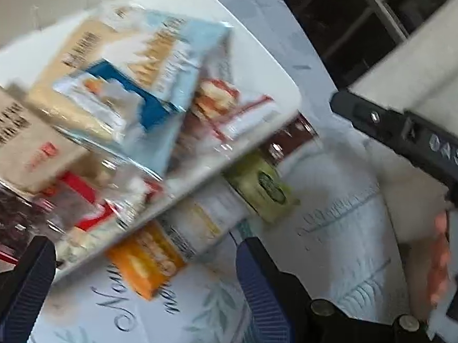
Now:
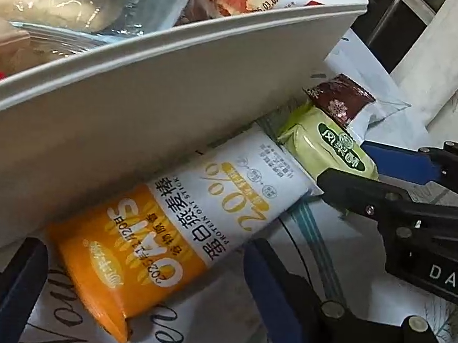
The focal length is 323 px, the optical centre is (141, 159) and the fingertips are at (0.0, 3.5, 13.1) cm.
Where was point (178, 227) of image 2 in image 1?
[172, 244]
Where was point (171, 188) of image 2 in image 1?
[167, 223]
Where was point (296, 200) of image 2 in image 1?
[238, 222]
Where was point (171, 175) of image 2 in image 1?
[168, 215]
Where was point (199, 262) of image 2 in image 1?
[182, 261]
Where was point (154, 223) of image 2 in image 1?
[160, 243]
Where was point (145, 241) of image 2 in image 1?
[157, 253]
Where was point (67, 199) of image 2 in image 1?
[118, 241]
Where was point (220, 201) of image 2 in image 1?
[194, 228]
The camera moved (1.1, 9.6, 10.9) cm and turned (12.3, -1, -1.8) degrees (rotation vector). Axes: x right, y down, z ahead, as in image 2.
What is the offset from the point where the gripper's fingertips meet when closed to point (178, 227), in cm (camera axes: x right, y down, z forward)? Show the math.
In image 1: (172, 244)
Lens distortion: small
Without the rotation = (172, 244) rotated by (-12.3, 1, 1.8) degrees = (177, 325)
Disparity in y = 325 - 227 = 98 px
Pixels from centre = 325 - 159 = 166 px
Depth = (focal length * move down - pixels from centre * move ahead) / disparity = (323 * 9.6 - 166 * 10.9) / 98 = (3100.8 - 1809.4) / 98 = 1291.4 / 98 = 13.2 cm
Right of the camera = (x - centre x) * depth / focal length = (178 - 141) * 13.2 / 323 = 1.5 cm
Down from the camera = (y - centre y) * depth / focal length = (227 - 159) * 13.2 / 323 = 2.8 cm
From the fingertips = (right, down, depth) - fingertips = (1.5, 2.8, 13.2) - (0.0, 3.5, 13.1) = (1.5, -0.7, 0.1) cm
Between the fingers? yes
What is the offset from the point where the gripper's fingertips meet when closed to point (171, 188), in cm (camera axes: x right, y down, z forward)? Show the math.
In image 1: (167, 223)
Lens distortion: small
Without the rotation = (167, 223) rotated by (-12.3, 1, 1.8) degrees = (171, 301)
Disparity in y = 301 - 188 = 113 px
Pixels from centre = 301 - 159 = 142 px
Depth = (focal length * move down - pixels from centre * move ahead) / disparity = (323 * 9.6 - 142 * 10.9) / 113 = (3100.8 - 1547.8) / 113 = 1553 / 113 = 13.7 cm
Right of the camera = (x - centre x) * depth / focal length = (171 - 141) * 13.7 / 323 = 1.3 cm
Down from the camera = (y - centre y) * depth / focal length = (188 - 159) * 13.7 / 323 = 1.2 cm
From the fingertips = (right, down, depth) - fingertips = (1.3, 1.2, 13.7) - (0.0, 3.5, 13.1) = (1.3, -2.3, 0.6) cm
Between the fingers? no
